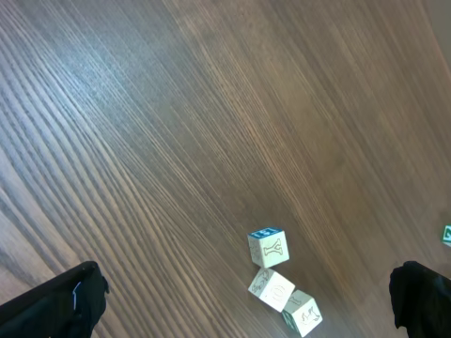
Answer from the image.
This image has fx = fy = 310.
Q: The animal-marked cube at pixel (x=267, y=242) right of the gripper? (Y/N)
A: Y
